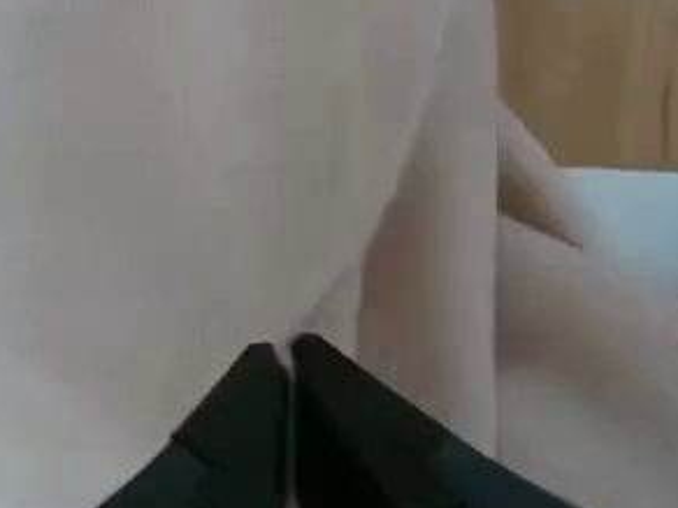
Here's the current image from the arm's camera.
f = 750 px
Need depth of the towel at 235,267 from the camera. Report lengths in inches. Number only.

5.2

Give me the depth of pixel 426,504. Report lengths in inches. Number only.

2.5

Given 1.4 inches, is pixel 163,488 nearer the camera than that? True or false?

False.

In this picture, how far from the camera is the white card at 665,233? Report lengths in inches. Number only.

5.0

